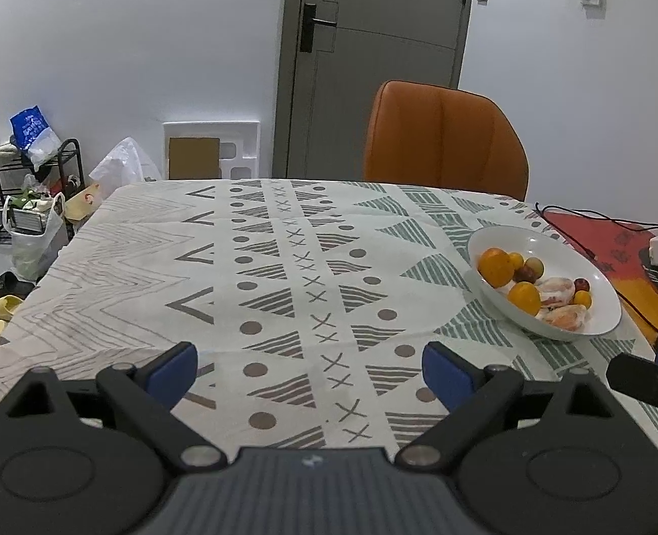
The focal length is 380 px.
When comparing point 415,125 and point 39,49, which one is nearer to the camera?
point 415,125

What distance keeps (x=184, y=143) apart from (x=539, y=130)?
148.2 cm

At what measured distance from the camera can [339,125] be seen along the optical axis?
5.528 feet

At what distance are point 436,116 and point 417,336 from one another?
0.692 metres

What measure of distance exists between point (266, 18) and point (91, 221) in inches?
54.46

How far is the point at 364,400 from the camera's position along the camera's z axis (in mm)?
261

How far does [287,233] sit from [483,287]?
0.735ft

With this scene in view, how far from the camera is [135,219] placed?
16.94 inches

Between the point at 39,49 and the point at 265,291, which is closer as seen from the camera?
the point at 265,291

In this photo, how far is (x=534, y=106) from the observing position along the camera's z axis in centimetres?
114.8

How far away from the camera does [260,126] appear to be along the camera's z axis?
5.331ft

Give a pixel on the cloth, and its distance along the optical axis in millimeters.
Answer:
(264, 274), 363 millimeters

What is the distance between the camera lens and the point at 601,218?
656mm

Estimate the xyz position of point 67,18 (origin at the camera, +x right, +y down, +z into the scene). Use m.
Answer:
(-1.184, -1.135, 1.115)

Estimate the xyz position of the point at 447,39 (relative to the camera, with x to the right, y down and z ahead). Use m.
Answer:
(0.587, -1.090, 1.507)

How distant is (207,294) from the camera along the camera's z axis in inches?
12.77

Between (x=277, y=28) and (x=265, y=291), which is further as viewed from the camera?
(x=277, y=28)

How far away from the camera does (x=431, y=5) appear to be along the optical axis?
1.402 m
